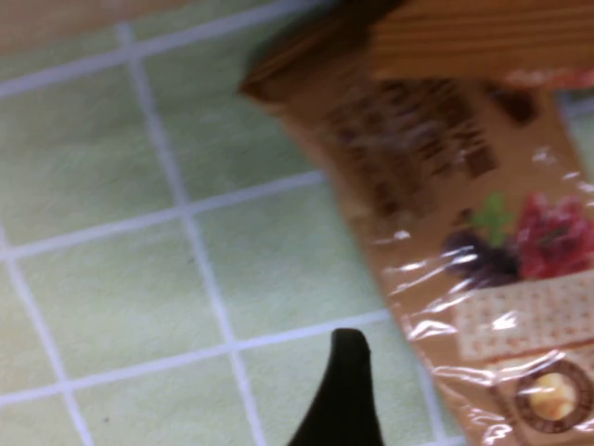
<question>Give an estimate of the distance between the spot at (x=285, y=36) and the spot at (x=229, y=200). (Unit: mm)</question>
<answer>About 39 mm.</answer>
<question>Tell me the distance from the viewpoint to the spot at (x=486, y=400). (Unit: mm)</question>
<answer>About 132 mm.</answer>
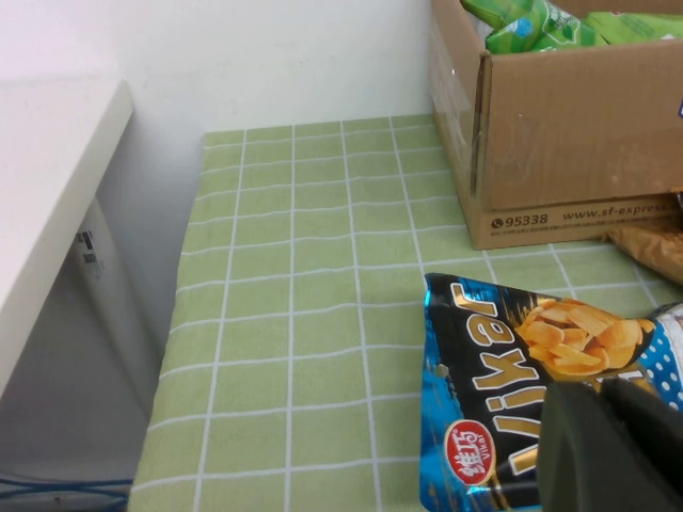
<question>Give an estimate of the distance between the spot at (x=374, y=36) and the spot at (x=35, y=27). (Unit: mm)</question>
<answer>About 290 mm.</answer>
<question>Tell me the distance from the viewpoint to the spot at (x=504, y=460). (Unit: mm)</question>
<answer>About 270 mm.</answer>
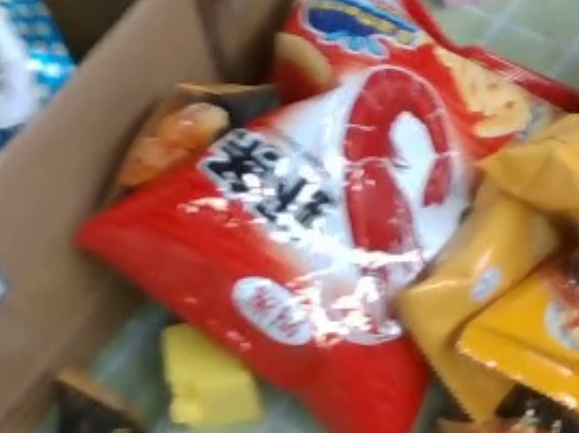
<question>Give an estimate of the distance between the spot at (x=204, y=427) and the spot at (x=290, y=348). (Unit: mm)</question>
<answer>About 78 mm.</answer>
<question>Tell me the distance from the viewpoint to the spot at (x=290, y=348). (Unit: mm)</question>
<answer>About 497 mm.</answer>
